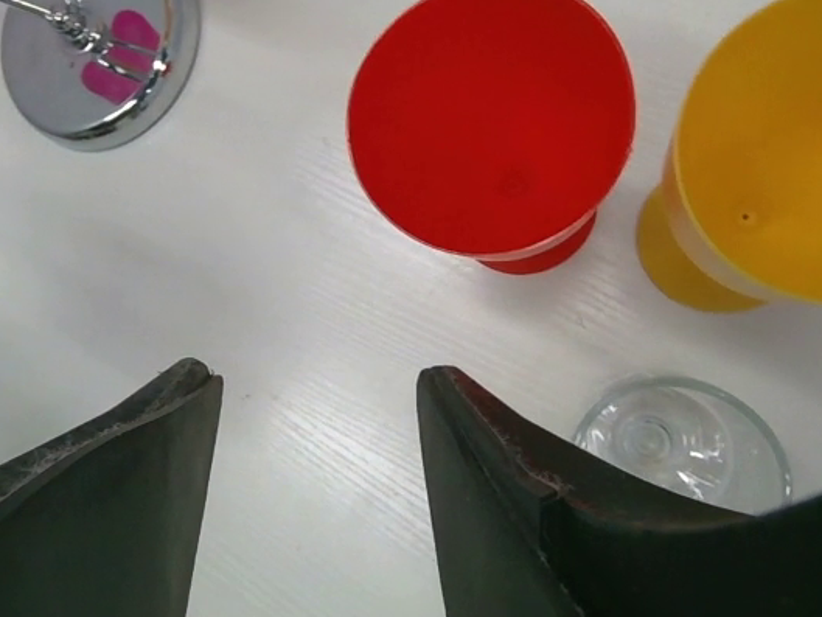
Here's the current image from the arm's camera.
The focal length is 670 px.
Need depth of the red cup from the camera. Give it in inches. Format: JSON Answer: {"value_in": 10}
